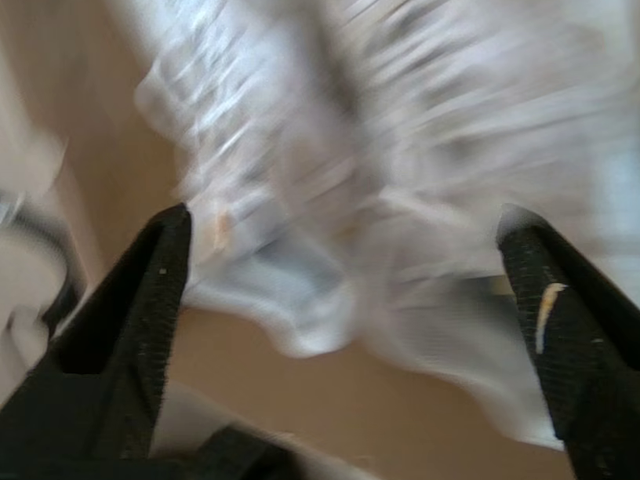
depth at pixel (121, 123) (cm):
36.2
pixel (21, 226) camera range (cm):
55.9
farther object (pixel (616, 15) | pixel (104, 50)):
pixel (104, 50)
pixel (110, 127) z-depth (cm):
36.0
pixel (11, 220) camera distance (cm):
56.4
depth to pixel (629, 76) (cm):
23.4
